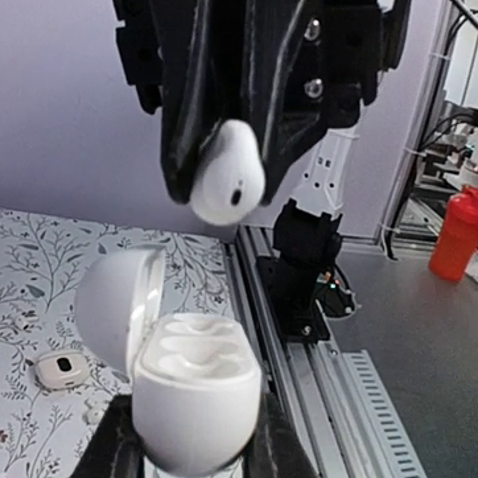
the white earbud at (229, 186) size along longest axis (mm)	23
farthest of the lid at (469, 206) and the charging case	lid
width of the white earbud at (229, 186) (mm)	15
